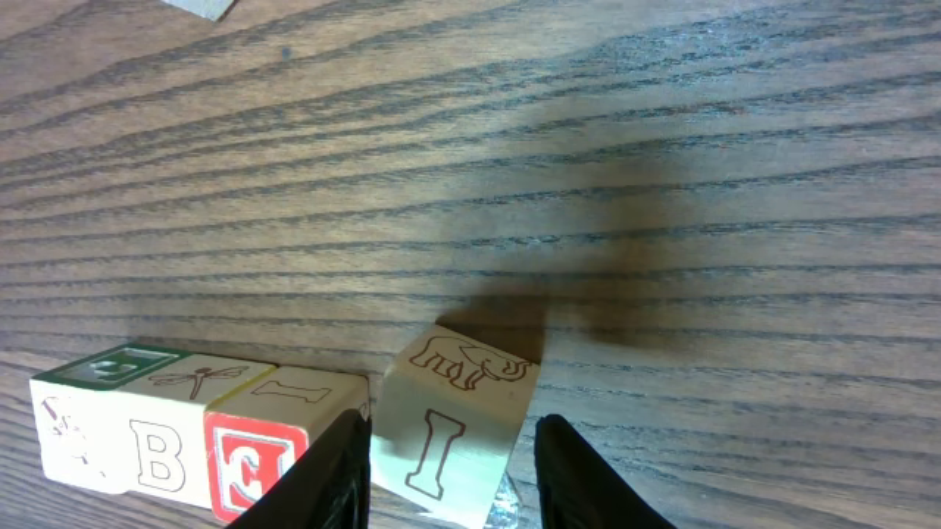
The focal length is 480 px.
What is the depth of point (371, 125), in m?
0.12
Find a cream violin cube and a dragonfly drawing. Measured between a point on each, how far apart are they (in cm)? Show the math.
Cream violin cube: at (459, 387), depth ≈ 9.8 cm
Dragonfly drawing: at (203, 373), depth ≈ 13.5 cm
Difference across the image ≈ 7.4 cm
Depth difference = 13.5 - 9.8 = 3.7 cm
Total distance = sqrt(difference across the image^2 + depth difference^2) = sqrt(7.4^2 + 3.7^2) = 8.3 cm
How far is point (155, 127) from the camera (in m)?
0.14
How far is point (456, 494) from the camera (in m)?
0.10
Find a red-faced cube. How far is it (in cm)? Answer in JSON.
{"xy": [269, 420], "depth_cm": 11.1}
